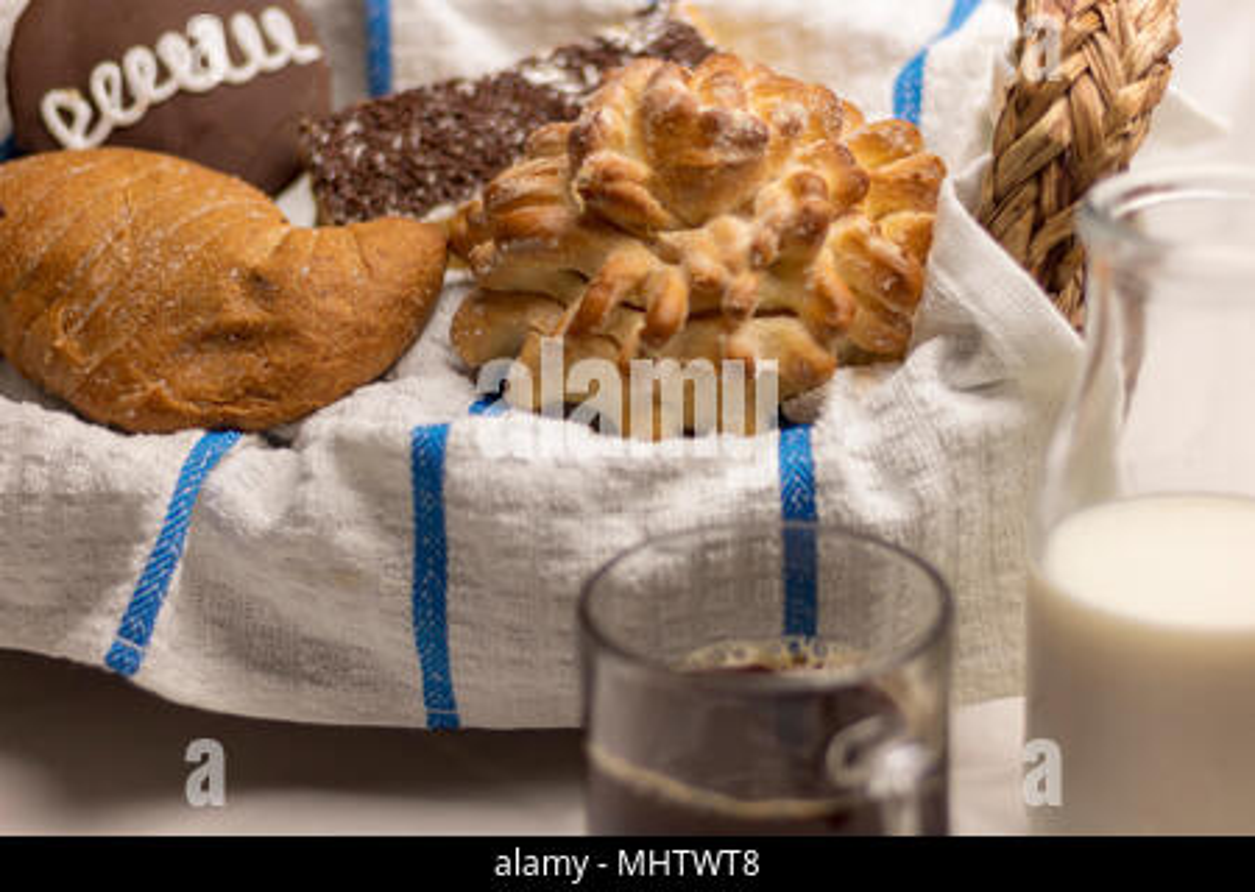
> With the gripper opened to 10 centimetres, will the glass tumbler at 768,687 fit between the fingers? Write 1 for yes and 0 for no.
1
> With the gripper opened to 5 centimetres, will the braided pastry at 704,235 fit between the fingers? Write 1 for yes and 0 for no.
0
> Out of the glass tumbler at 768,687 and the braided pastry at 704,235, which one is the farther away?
the braided pastry
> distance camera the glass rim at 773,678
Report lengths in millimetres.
475 millimetres
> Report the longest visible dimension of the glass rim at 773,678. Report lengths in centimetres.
7.4 centimetres
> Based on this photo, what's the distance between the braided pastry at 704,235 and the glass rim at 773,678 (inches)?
7.5 inches
